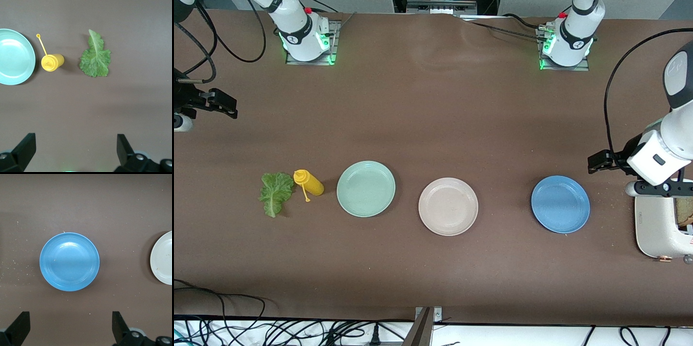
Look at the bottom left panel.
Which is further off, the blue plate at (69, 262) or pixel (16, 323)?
blue plate at (69, 262)
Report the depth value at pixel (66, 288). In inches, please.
18.8
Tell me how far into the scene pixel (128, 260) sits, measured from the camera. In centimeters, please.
50.3
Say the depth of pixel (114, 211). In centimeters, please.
47.4
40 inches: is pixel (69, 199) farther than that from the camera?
no
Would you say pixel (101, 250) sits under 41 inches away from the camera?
yes
